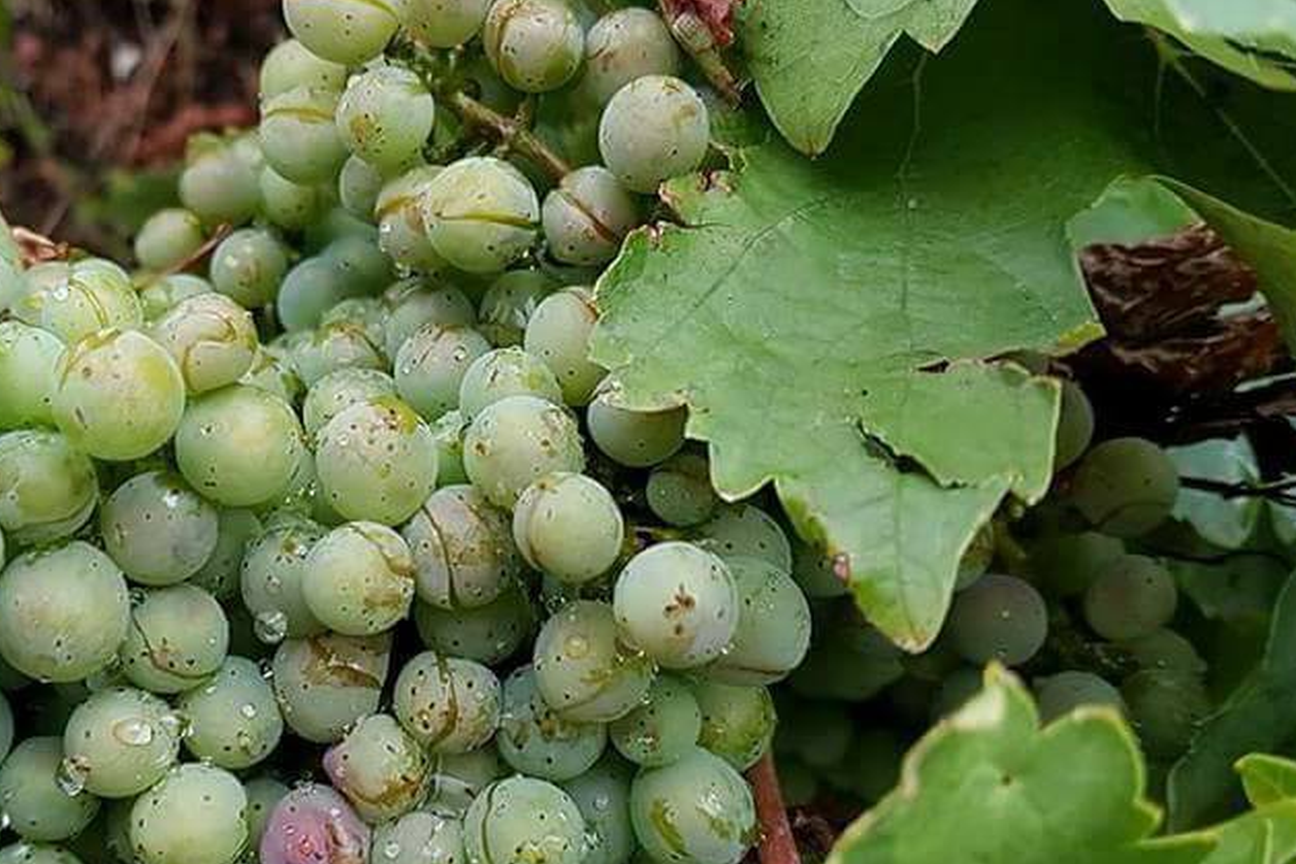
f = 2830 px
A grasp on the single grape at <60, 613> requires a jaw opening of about 1.3 cm.
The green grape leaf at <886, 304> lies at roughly 27.3 cm from the camera.
